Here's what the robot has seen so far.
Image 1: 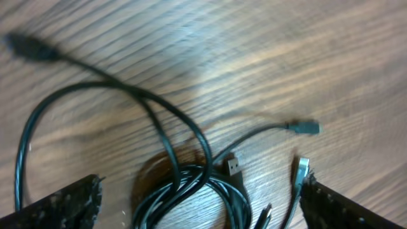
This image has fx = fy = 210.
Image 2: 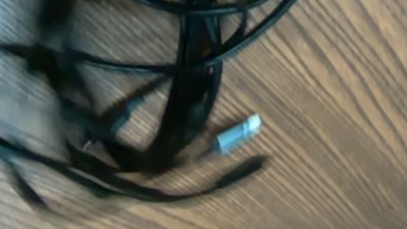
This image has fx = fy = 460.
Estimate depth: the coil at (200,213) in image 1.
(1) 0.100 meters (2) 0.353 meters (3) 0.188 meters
(3) 0.188 meters

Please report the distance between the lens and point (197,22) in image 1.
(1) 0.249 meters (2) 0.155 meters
(2) 0.155 meters

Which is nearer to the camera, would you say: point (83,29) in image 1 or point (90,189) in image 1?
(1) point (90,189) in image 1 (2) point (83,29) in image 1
(1) point (90,189) in image 1

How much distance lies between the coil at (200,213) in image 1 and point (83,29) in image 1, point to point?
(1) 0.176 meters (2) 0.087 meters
(1) 0.176 meters

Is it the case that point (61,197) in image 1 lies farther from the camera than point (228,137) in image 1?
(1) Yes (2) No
(2) No

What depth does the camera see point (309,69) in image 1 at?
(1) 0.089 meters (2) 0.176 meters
(2) 0.176 meters

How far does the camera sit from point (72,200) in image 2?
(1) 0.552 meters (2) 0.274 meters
(2) 0.274 meters

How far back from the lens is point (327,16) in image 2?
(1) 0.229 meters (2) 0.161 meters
(1) 0.229 meters

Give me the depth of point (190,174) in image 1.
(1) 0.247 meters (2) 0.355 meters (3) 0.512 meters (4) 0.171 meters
(4) 0.171 meters

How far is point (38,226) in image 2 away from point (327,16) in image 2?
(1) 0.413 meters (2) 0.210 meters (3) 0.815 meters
(2) 0.210 meters

